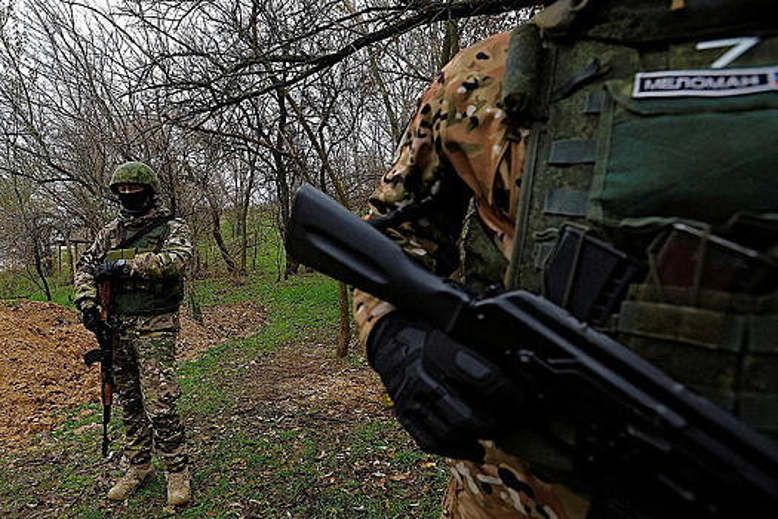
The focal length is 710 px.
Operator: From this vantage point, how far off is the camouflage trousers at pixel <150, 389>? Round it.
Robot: Roughly 349 cm
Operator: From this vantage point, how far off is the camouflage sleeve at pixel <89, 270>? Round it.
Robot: Roughly 369 cm
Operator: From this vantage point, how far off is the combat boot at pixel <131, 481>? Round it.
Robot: Roughly 374 cm
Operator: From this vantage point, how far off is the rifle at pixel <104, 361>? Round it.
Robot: Roughly 364 cm
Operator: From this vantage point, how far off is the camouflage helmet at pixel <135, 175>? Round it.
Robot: Roughly 366 cm
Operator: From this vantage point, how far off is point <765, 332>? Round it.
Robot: Roughly 143 cm
